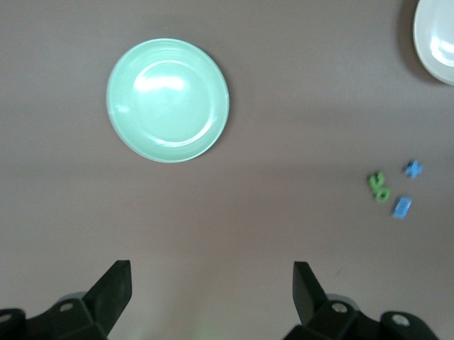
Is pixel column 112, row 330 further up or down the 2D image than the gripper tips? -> down
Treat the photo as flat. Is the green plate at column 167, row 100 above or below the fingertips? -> above
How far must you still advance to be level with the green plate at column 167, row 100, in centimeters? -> 32.2 cm
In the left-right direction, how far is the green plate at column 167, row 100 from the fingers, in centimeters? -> 9.6 cm left
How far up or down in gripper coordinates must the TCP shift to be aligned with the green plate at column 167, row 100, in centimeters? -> 16.0 cm up
